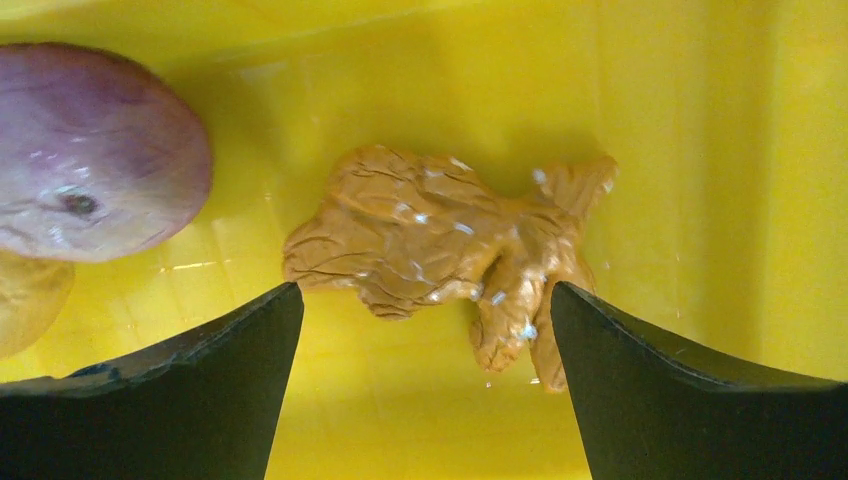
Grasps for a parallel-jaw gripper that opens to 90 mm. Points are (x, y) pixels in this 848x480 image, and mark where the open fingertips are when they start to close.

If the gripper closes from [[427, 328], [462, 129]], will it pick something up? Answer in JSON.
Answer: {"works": true}

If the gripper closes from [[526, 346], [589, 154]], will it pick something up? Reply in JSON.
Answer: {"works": false, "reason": "too_narrow"}

